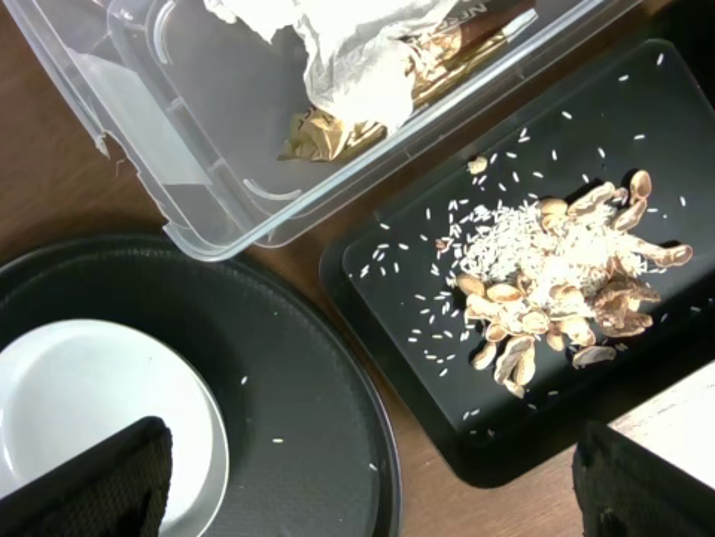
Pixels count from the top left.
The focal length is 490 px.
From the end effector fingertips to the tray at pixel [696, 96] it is 32.2 centimeters.
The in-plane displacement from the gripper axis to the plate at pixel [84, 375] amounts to 20.5 centimeters to the left and 14.2 centimeters down.
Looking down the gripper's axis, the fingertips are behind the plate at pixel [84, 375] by 20.7 centimeters.
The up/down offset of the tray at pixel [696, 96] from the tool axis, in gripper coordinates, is 4.4 centimeters up.
